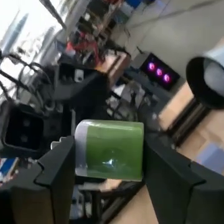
the green block near (110, 151) ↔ pixel (163, 93) distance (m): 2.16
closer: the green block near (110, 151) or pixel (177, 204): pixel (177, 204)
pixel (163, 93)/pixel (170, 26) closer to camera: pixel (163, 93)
range offset pixel (157, 35) behind pixel (159, 80) (m): 1.75
pixel (117, 13) vs pixel (133, 91) nearer: pixel (133, 91)
